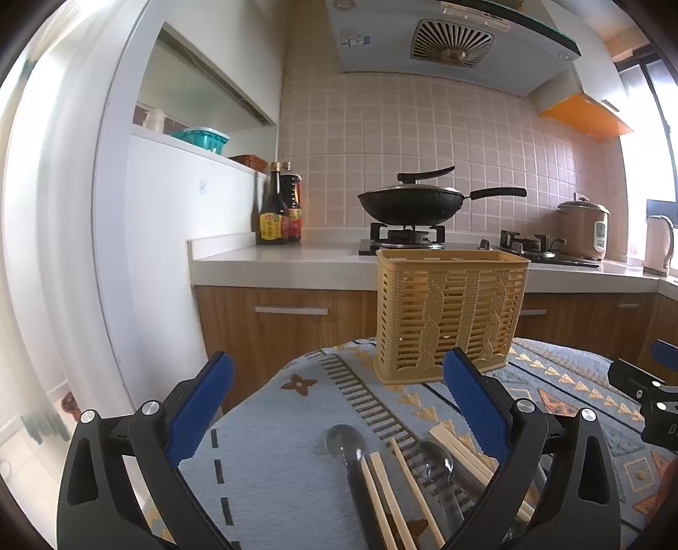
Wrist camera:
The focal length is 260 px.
**Question:** Which is farther away in this picture, pixel (494, 406) or pixel (360, 150)? Tell me briefly.
**Answer:** Pixel (360, 150), by depth.

**Question:** Pixel (227, 243) vs pixel (446, 75): is the first one nearer the camera? True or false?
**Answer:** True

**Question:** which one closer to camera, pixel (332, 256) or pixel (460, 224)? Answer in a sentence.
**Answer:** Pixel (332, 256) is closest.

**Question:** Is it more than 10 cm from the camera to pixel (276, 419)? True or false?
**Answer:** True

**Question:** how far pixel (360, 150) from pixel (332, 256)
(Unit: cm) Tell me briefly.
**Answer:** Roughly 64.7 cm.

